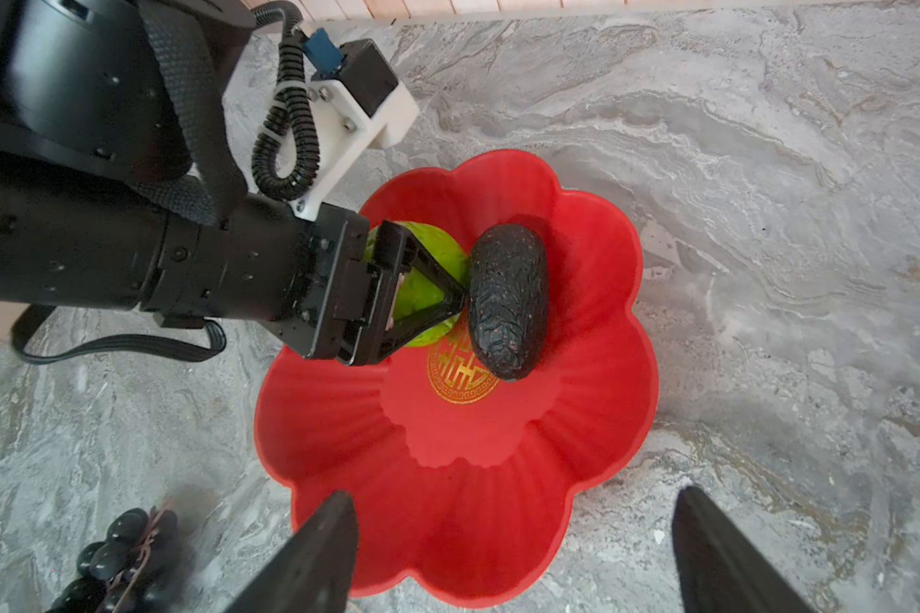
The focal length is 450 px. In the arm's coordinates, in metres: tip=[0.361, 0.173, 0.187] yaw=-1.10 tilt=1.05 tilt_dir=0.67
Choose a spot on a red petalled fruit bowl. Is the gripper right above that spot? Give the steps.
Red petalled fruit bowl: at (462, 456)
Where the gripper would land: (615, 535)
Gap right in the picture ≈ -0.088 m
Gap up in the picture ≈ 0.041 m
Picture right, in the arm's axes = (cos(yaw), sin(yaw)) = (cos(-1.10), sin(-1.10)) = (0.454, -0.891)
Picture up, in the arm's axes = (-sin(yaw), cos(yaw)) = (0.891, 0.454)
Move = gap right * picture right + gap up * picture up = -0.088 * (0.454, -0.891) + 0.041 * (0.891, 0.454) = (-0.003, 0.097) m
Goal = tip + move = (0.361, 0.173) + (-0.003, 0.097) = (0.358, 0.270) m
Length of the move = sqrt((-0.003)^2 + 0.097^2) = 0.097 m
Lined up (within 0.02 m)? 0.097 >= 0.02, so no
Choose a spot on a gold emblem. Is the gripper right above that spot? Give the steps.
Gold emblem: at (462, 381)
Where the gripper would land: (615, 535)
Gap right in the picture ≈ -0.089 m
Gap up in the picture ≈ 0.086 m
Picture right, in the arm's axes = (cos(yaw), sin(yaw)) = (cos(-1.10), sin(-1.10)) = (0.454, -0.891)
Picture up, in the arm's axes = (-sin(yaw), cos(yaw)) = (0.891, 0.454)
Move = gap right * picture right + gap up * picture up = -0.089 * (0.454, -0.891) + 0.086 * (0.891, 0.454) = (0.036, 0.118) m
Goal = tip + move = (0.361, 0.173) + (0.036, 0.118) = (0.397, 0.291) m
Length of the move = sqrt(0.036^2 + 0.118^2) = 0.123 m
Lined up (within 0.02 m)? 0.123 >= 0.02, so no
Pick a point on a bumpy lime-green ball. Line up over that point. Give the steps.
Bumpy lime-green ball: at (418, 296)
Where the gripper would land: (615, 535)
Gap right in the picture ≈ -0.089 m
Gap up in the picture ≈ 0.114 m
Picture right, in the arm's axes = (cos(yaw), sin(yaw)) = (cos(-1.10), sin(-1.10)) = (0.454, -0.891)
Picture up, in the arm's axes = (-sin(yaw), cos(yaw)) = (0.891, 0.454)
Move = gap right * picture right + gap up * picture up = -0.089 * (0.454, -0.891) + 0.114 * (0.891, 0.454) = (0.061, 0.131) m
Goal = tip + move = (0.361, 0.173) + (0.061, 0.131) = (0.422, 0.304) m
Length of the move = sqrt(0.061^2 + 0.131^2) = 0.145 m
Lined up before the move (within 0.02 m)? 0.145 >= 0.02, so no
